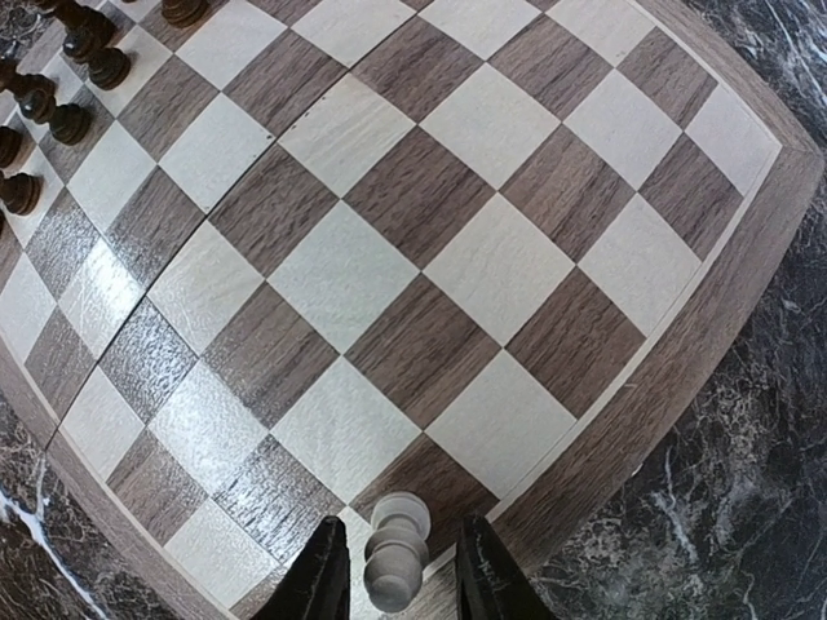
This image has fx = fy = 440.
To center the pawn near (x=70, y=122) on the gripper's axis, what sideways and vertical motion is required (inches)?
4.6 inches to the left; 3.8 inches up
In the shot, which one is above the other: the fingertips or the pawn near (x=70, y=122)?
the pawn near (x=70, y=122)
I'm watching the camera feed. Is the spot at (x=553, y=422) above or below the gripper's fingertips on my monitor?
above
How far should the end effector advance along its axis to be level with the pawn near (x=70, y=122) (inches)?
2.8 inches
